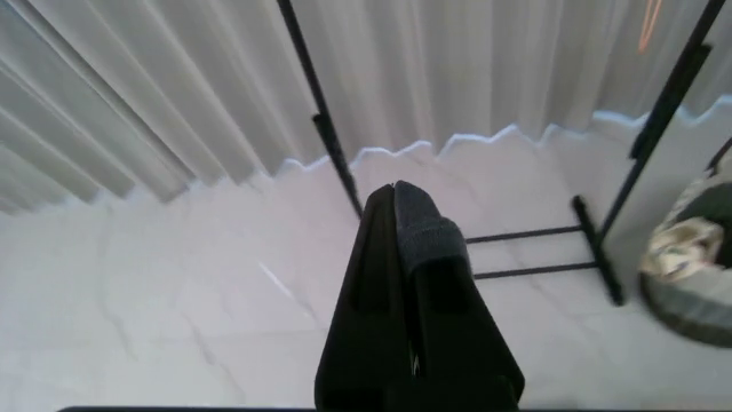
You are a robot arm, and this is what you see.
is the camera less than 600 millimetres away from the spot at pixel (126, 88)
No.
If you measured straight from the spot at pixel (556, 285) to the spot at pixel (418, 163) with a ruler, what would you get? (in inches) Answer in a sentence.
The direct distance between the spot at pixel (556, 285) and the spot at pixel (418, 163) works out to 28.7 inches.
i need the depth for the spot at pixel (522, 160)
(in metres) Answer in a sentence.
Seen from the camera, the spot at pixel (522, 160) lies at a depth of 1.512 metres.
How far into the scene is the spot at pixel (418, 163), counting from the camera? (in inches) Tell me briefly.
The depth of the spot at pixel (418, 163) is 63.9 inches.
